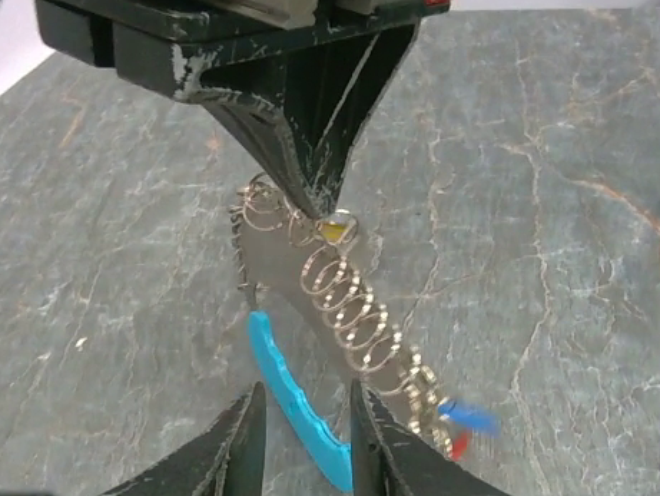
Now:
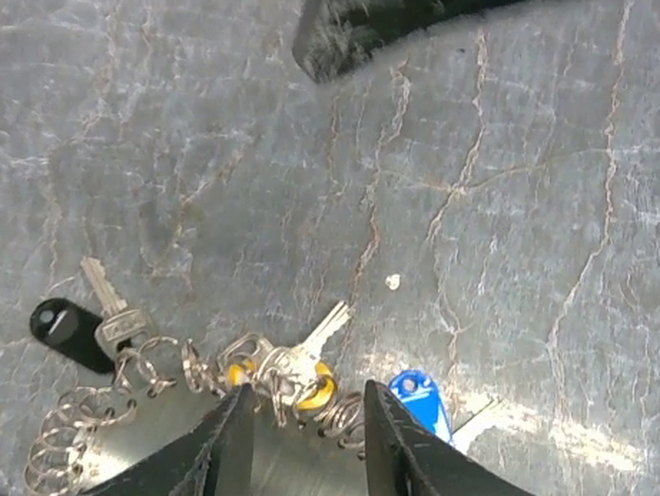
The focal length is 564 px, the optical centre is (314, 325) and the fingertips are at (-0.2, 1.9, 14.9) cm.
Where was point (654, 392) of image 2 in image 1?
[615, 416]
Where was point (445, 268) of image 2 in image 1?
[419, 348]
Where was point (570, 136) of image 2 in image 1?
[507, 251]
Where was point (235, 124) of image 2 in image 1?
[260, 279]
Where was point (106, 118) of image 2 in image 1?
[173, 288]
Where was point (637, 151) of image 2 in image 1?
[562, 252]
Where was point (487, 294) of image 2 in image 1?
[455, 361]
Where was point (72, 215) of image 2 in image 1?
[145, 347]
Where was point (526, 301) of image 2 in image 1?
[488, 362]
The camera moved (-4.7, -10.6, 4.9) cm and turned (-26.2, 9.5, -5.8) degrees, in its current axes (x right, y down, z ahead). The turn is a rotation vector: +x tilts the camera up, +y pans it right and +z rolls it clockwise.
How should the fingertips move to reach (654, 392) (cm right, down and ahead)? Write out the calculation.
Same point in image 1: (615, 416)
Lens distortion: small
Without the rotation = (615, 416) rotated by (26.2, -9.5, 5.8) degrees = (510, 180)
Shift in y = 180 - 392 = -212 px
Pixels from centre = 180 - 325 = -145 px
Depth = (focal length * move down - pixels from centre * move ahead) / shift = (564 * (-10.6) - (-145) * 4.9) / (-212) = (-5978.4 - (-710.5)) / (-212) = -5267.9 / (-212) = 24.8 cm
Right of the camera ≈ 15.1 cm
Down from the camera ≈ 3.0 cm
Offset = (right, down, depth) - fingertips = (15.1, 3.0, 24.8) - (-0.2, 1.9, 14.9) = (15.3, 1.1, 9.9) cm
Between the fingers? no
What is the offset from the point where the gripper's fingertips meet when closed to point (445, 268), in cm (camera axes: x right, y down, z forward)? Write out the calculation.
Same point in image 1: (419, 348)
Lens distortion: small
Without the rotation = (419, 348) rotated by (26.2, -9.5, 5.8) degrees = (339, 84)
Shift in y = 84 - 268 = -184 px
Pixels from centre = 84 - 325 = -241 px
Depth = (focal length * move down - pixels from centre * move ahead) / shift = (564 * (-10.6) - (-241) * 4.9) / (-184) = (-5978.4 - (-1180.9)) / (-184) = -4797.5 / (-184) = 26.1 cm
Right of the camera = (x - centre x) * depth / focal length = (445 - 314) * 26.1 / 564 = 6.1 cm
Down from the camera = (y - centre y) * depth / focal length = (268 - 325) * 26.1 / 564 = -2.6 cm
Offset = (right, down, depth) - fingertips = (6.1, -2.6, 26.1) - (-0.2, 1.9, 14.9) = (6.3, -4.5, 11.2) cm
Between the fingers? no
